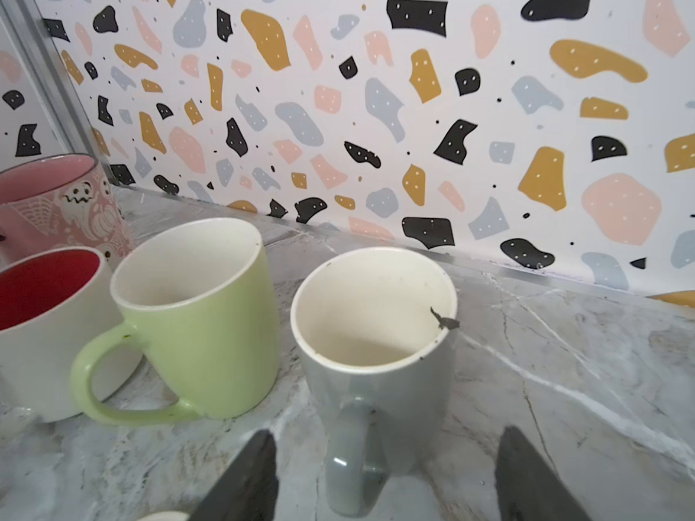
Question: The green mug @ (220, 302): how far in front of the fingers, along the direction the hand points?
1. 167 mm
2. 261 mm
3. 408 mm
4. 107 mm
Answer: 4. 107 mm

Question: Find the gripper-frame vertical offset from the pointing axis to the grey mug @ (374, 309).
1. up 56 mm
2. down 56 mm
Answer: 2. down 56 mm

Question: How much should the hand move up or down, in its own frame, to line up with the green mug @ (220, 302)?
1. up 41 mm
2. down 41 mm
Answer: 2. down 41 mm

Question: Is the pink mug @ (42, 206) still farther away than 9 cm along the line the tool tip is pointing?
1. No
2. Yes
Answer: 2. Yes

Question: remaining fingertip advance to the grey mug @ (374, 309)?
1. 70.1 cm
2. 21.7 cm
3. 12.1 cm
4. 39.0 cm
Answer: 3. 12.1 cm

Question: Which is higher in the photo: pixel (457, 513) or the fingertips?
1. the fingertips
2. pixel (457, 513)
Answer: 1. the fingertips

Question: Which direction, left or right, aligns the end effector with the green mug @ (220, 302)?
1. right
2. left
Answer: 2. left

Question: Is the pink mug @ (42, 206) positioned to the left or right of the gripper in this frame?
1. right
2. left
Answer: 2. left

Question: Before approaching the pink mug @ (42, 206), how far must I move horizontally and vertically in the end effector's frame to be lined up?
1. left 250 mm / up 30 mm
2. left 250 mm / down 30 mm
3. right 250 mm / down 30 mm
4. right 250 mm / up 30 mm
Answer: 2. left 250 mm / down 30 mm

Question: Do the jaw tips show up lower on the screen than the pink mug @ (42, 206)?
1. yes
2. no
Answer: 1. yes

